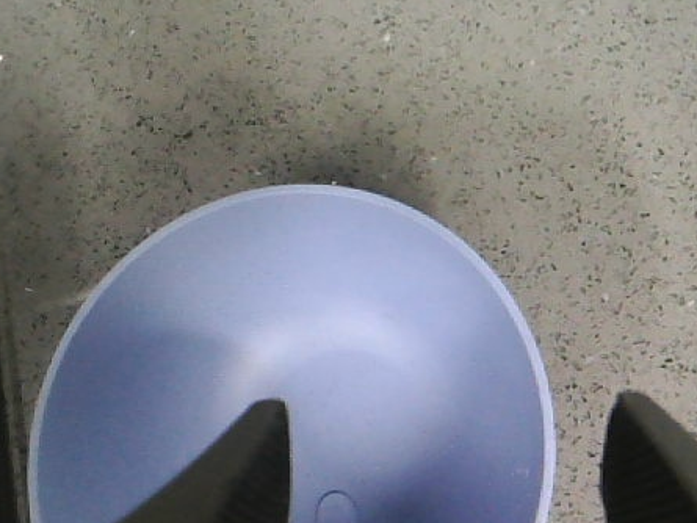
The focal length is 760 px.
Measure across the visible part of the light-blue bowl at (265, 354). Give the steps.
Actual size ≈ 15.1 cm
Edge pixels: (36, 410), (553, 410)
Size in pixels = 553 − 36 = 517 px
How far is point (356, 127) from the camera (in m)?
0.323
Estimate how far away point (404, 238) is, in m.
0.245
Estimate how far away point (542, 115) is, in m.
0.316
